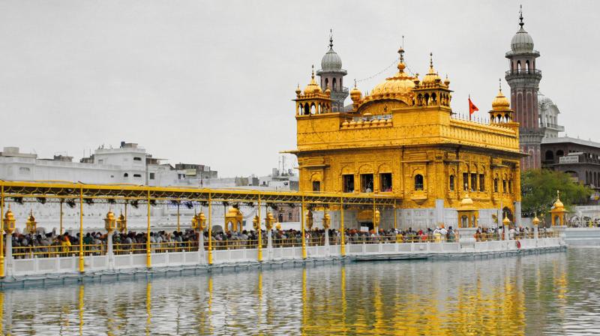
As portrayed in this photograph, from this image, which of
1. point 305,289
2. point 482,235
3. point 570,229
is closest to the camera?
point 305,289

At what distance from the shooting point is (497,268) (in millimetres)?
39938

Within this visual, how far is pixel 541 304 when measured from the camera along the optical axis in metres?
24.8

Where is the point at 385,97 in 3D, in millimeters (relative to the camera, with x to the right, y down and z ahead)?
(4590, -3822, 57062)

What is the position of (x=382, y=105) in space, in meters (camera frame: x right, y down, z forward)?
(4.45, -3.39, 57.31)

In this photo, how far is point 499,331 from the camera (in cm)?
1983

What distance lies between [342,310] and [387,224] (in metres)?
31.2

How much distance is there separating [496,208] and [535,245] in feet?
16.7

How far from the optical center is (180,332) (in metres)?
20.0

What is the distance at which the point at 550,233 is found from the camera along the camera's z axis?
59688 millimetres

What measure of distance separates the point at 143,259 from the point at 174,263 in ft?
4.80

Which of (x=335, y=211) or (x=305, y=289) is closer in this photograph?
(x=305, y=289)

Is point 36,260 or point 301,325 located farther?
point 36,260

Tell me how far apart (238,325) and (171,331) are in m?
1.57

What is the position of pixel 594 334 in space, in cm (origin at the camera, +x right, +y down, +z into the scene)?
(535, 302, 1925)

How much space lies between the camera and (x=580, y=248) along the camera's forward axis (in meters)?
63.0

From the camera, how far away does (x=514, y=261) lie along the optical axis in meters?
45.5

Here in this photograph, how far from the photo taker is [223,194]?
3912 cm

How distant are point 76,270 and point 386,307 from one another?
1182 cm

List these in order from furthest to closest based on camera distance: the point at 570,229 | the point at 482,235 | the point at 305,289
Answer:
the point at 570,229, the point at 482,235, the point at 305,289

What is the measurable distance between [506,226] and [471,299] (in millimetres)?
25864

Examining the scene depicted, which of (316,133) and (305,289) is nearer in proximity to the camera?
(305,289)

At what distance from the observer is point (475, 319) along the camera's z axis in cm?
2161
